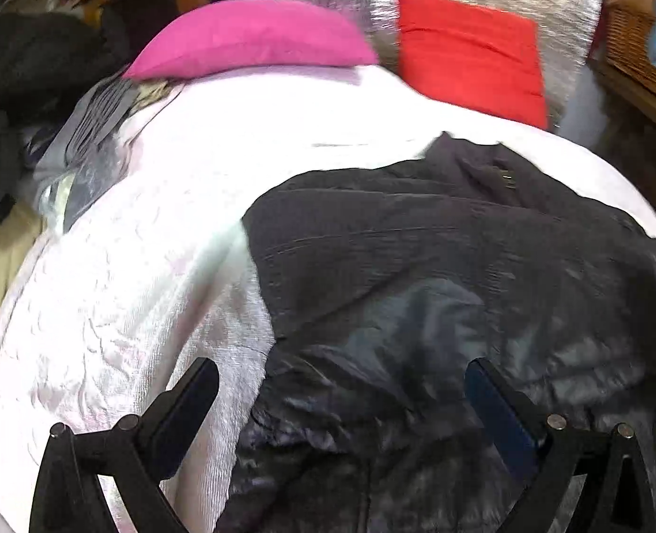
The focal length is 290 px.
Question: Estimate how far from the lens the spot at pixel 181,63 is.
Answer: ~33.0 cm.

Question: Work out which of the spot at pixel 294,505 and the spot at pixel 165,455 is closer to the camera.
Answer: The spot at pixel 165,455.

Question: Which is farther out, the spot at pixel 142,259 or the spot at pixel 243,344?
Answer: The spot at pixel 142,259.

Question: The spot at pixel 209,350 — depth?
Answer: ~18.2 cm.

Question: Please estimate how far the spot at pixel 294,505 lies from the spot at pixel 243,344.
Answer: ~11.1 cm.

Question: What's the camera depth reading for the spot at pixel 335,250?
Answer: ~17.9 cm.

